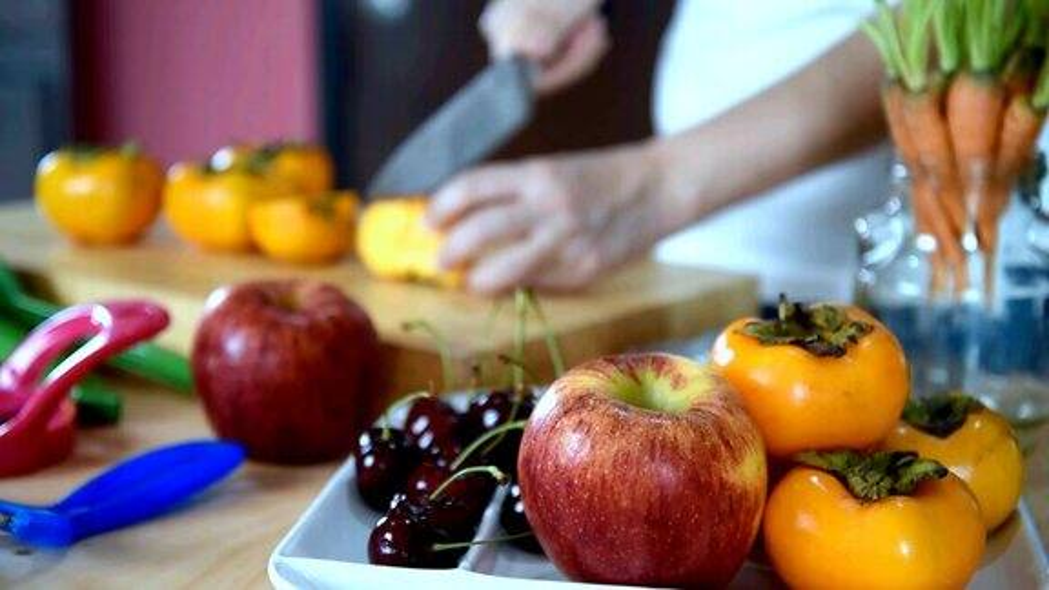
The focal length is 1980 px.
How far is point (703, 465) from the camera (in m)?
0.658
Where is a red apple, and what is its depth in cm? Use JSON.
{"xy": [286, 368], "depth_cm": 84.4}
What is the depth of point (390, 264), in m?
1.068
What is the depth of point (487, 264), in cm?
103.2
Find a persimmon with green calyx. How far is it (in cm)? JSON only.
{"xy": [816, 376], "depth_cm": 69.5}
